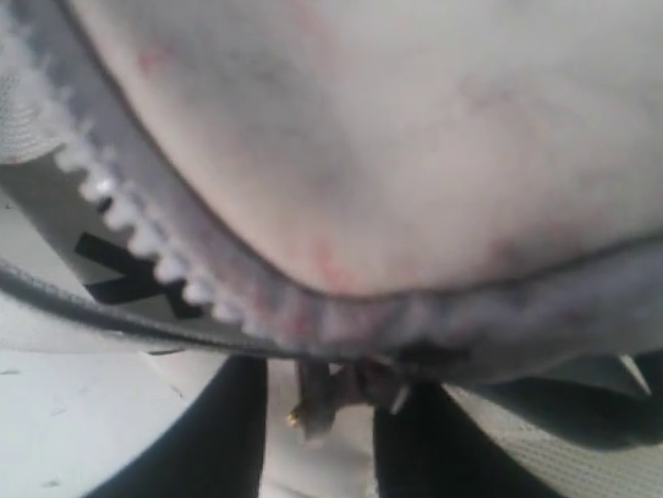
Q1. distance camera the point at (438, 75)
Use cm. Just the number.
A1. 6.1

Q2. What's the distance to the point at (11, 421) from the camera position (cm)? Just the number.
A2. 15.1

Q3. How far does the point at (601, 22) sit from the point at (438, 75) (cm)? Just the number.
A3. 1.6

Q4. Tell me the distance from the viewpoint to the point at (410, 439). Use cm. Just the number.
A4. 9.2

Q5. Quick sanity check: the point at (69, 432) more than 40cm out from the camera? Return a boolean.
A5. false

